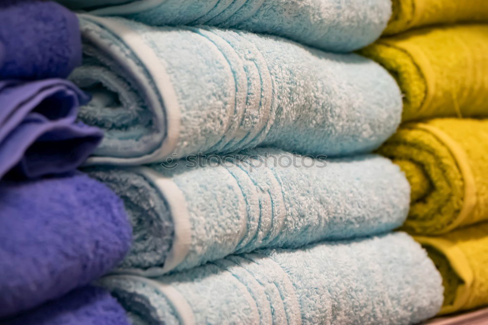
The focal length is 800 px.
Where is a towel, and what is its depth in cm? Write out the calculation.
Position in the image: (226, 94)
Endpoints: (72, 77), (399, 106)
Size in pixels = sqrt((399 - 72)^2 + (106 - 77)^2) = 328 px
Physical size: about 23.9 cm
Depth = focal length * physical size / size in pixels = 800 * 23.9 / 328 = 58.3 cm
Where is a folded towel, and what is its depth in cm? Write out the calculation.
Position in the image: (293, 286)
Endpoints: (112, 294), (439, 276)
Size in pixels = sqrt((439 - 112)^2 + (294 - 276)^2) = 327 px
Physical size: about 26.2 cm
Depth = focal length * physical size / size in pixels = 800 * 26.2 / 327 = 64.1 cm
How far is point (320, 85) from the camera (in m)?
0.680
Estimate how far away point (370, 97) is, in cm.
74.2
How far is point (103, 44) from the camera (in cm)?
54.7
